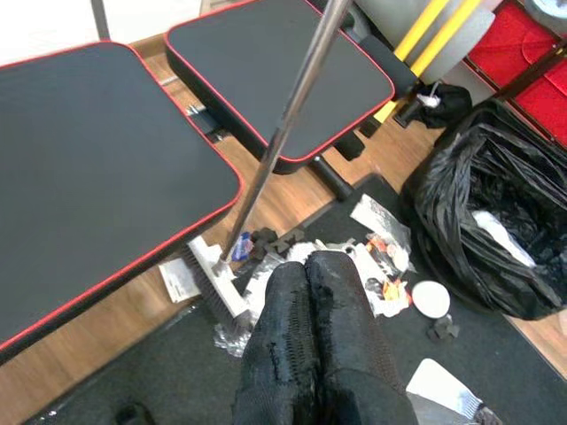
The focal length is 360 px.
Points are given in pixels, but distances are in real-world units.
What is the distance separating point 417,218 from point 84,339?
851mm

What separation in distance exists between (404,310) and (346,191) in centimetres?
36.1

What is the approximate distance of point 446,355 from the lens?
94.4 cm

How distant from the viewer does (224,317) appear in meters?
0.791

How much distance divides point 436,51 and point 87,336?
3.943ft

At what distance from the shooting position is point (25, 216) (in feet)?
1.098

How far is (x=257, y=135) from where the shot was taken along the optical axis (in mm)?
479

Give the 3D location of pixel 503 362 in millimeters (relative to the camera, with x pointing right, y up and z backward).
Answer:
(603, -429, -1000)

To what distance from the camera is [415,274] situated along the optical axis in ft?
3.351

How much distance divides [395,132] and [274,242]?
694mm

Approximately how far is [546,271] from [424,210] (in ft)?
1.269

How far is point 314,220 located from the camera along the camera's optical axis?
0.987m

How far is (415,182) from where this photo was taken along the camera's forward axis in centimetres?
102.0

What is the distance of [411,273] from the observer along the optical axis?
1017 millimetres

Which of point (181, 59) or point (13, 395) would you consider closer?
point (181, 59)

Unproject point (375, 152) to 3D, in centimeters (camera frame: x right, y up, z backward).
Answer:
(29.1, 19.6, -120.9)

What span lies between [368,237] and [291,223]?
22.6 centimetres

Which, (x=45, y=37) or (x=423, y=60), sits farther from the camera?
(x=423, y=60)

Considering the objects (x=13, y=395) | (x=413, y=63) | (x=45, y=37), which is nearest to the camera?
(x=13, y=395)

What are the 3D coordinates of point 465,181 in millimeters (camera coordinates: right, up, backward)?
(455, 76, -918)

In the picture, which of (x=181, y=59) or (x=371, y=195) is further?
(x=371, y=195)

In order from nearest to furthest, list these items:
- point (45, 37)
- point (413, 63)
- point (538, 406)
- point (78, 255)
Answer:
point (78, 255) < point (45, 37) < point (538, 406) < point (413, 63)

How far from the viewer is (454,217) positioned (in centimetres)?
89.8
